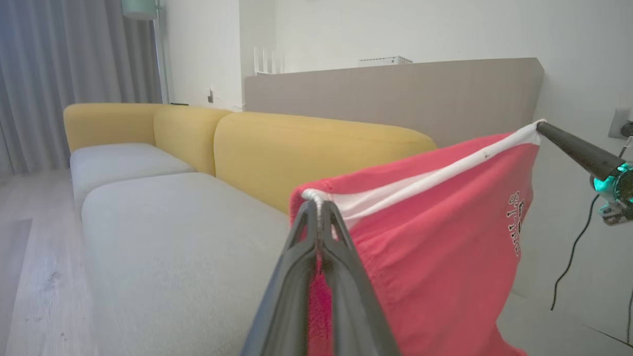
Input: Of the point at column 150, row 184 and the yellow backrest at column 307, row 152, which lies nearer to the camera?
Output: The yellow backrest at column 307, row 152
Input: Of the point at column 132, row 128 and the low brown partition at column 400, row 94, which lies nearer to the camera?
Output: The low brown partition at column 400, row 94
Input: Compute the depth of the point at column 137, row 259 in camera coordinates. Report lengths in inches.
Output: Around 23.4 inches
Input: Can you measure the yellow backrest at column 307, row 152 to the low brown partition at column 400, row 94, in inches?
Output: Around 15.8 inches
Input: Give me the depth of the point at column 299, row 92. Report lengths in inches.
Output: Around 51.5 inches
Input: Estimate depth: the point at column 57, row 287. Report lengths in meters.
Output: Around 0.939 meters
